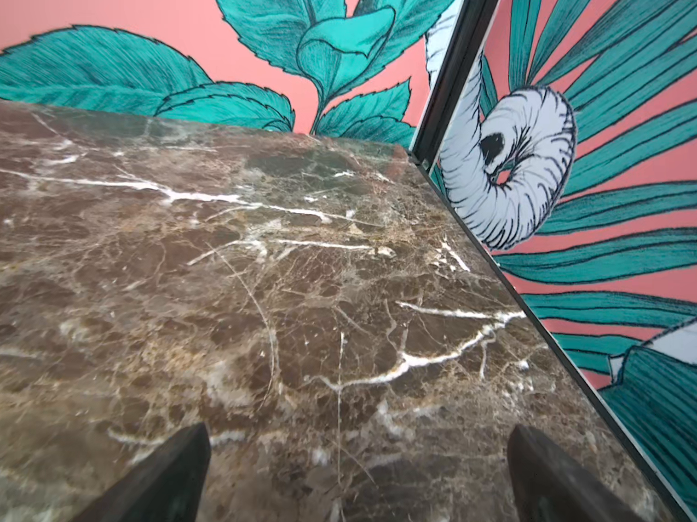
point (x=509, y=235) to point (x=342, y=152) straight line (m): 0.229
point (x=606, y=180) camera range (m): 0.269
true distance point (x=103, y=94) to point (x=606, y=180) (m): 0.535
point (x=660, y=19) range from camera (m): 0.234
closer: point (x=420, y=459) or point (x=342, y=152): point (x=420, y=459)
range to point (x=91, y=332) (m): 0.178
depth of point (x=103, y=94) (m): 0.370
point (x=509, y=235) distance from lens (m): 0.370
